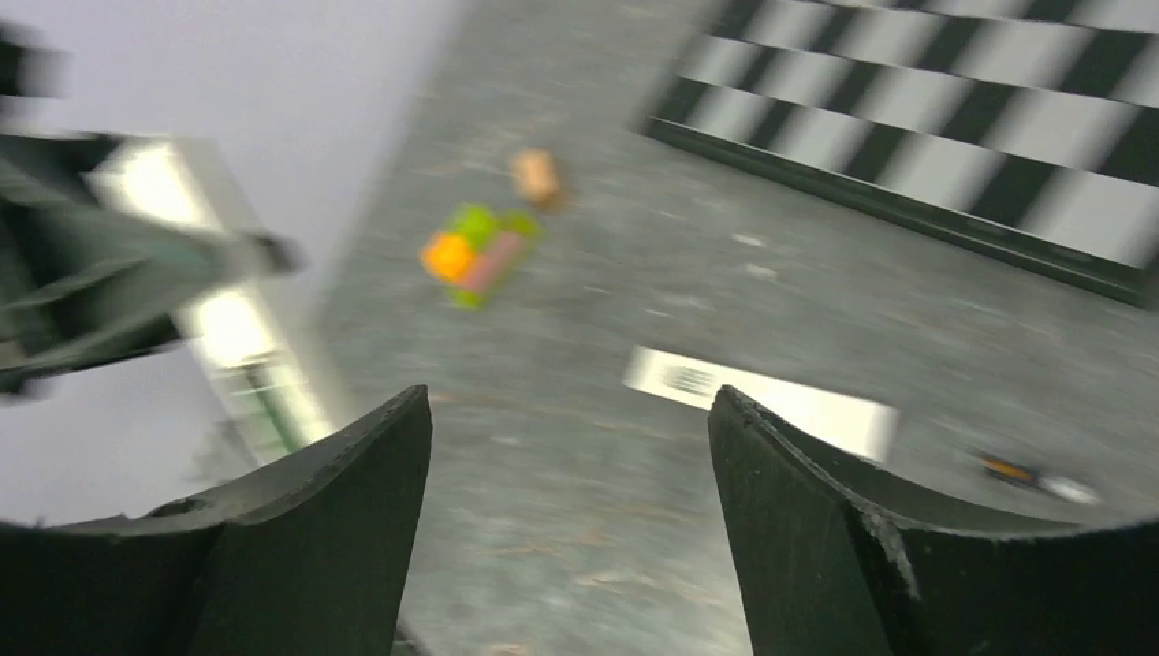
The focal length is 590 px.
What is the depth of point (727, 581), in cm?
31.8
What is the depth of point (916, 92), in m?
0.326
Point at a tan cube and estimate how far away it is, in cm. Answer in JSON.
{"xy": [533, 164], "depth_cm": 50.1}
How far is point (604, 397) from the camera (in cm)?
40.7
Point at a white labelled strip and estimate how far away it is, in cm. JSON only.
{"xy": [850, 422], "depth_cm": 30.7}
